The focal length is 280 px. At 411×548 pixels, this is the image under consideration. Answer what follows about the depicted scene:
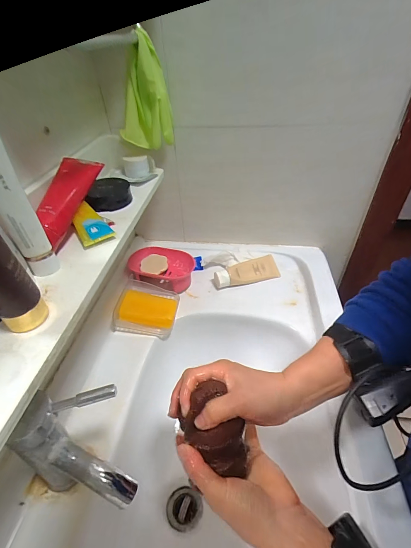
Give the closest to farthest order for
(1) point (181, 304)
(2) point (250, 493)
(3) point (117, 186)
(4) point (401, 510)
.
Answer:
(2) point (250, 493) < (4) point (401, 510) < (3) point (117, 186) < (1) point (181, 304)

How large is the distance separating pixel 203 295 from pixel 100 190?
317mm

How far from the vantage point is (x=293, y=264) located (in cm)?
68.7

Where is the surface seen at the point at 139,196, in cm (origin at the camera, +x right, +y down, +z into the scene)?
(-11.2, -13.2, 47.2)

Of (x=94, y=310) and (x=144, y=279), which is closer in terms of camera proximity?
(x=94, y=310)

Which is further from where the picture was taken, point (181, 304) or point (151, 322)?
point (181, 304)

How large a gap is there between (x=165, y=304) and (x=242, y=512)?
14.53 inches

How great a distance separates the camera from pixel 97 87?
0.483 metres

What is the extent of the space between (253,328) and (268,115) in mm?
415

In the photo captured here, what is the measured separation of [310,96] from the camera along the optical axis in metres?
0.465

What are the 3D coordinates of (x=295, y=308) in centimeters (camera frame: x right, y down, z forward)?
(19.6, 7.5, 60.1)

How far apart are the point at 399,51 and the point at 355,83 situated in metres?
0.090

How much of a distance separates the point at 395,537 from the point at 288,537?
0.148 metres

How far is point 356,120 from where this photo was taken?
0.526 metres

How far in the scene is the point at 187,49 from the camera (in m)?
0.449

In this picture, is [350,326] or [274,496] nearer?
[274,496]

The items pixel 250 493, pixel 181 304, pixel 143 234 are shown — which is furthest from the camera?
pixel 143 234

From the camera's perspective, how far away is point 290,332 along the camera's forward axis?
1.880 feet

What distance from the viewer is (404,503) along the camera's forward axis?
325 mm

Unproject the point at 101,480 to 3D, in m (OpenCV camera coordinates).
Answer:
(-0.110, 0.219, 0.293)

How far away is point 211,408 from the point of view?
29.2cm

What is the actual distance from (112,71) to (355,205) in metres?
0.564

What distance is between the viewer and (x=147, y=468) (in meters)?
0.480
